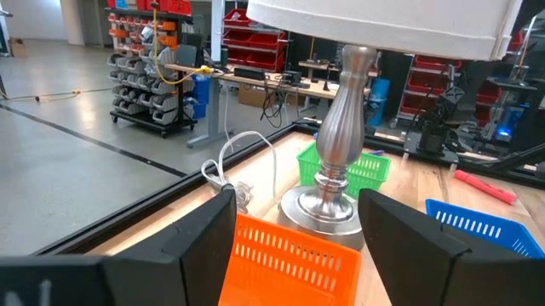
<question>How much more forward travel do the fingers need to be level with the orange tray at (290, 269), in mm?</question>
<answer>141</answer>
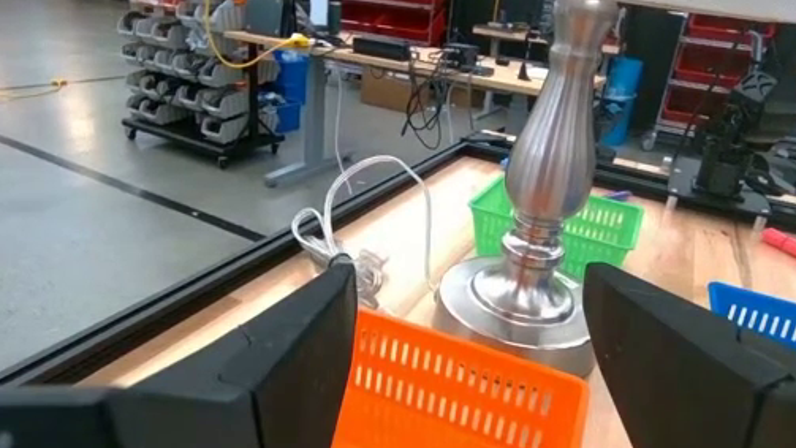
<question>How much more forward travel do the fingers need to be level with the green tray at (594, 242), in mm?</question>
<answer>304</answer>
